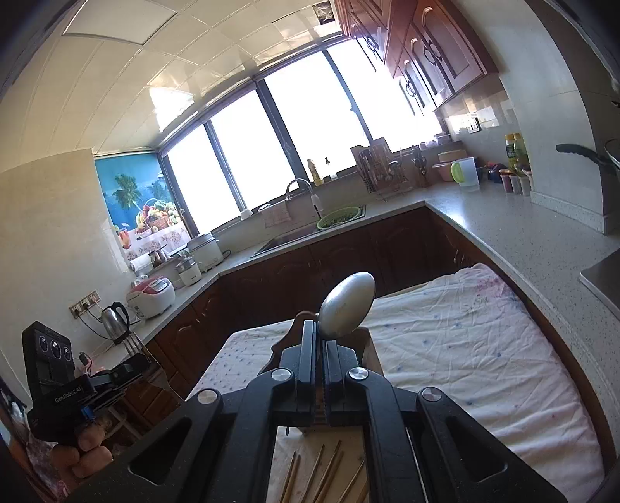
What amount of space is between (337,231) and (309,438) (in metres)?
1.072

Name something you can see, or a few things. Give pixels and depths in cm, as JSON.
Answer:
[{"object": "metal spoon", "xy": [346, 306], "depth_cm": 10.1}, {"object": "table", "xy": [465, 348], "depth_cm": 30.5}]

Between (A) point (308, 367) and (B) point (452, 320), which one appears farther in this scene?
(B) point (452, 320)

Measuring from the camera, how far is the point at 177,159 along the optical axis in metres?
1.929

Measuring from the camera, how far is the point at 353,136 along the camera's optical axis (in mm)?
1619

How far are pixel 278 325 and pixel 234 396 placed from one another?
1.900 feet

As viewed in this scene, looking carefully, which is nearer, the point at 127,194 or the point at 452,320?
the point at 452,320

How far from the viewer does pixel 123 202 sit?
1.440 meters

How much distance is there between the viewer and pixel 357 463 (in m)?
0.215

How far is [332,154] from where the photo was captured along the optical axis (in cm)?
169.6

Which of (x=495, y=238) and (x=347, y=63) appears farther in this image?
(x=347, y=63)

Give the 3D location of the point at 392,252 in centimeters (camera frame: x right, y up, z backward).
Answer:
(41.5, 6.7, -121.7)

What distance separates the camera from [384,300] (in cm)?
52.8

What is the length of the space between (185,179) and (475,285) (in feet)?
8.004

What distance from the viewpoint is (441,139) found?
4.407 feet

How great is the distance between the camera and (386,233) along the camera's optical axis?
1191mm

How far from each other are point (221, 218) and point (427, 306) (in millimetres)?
2075

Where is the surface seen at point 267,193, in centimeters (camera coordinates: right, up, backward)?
(-39.4, 60.3, -193.1)
